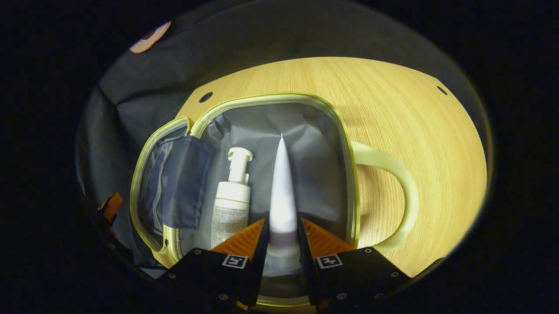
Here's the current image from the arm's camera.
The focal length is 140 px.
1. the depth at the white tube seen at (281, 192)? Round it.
0.15 metres
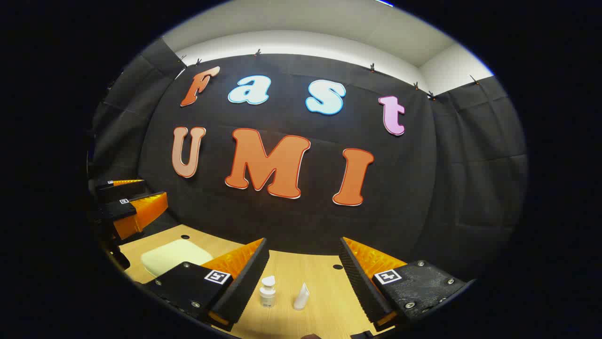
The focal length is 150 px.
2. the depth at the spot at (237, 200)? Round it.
0.63 metres
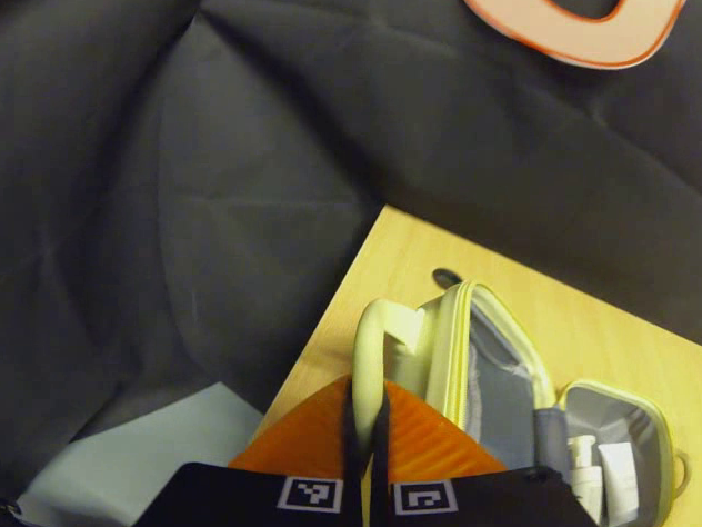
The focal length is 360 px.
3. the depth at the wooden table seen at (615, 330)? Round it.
0.55 metres
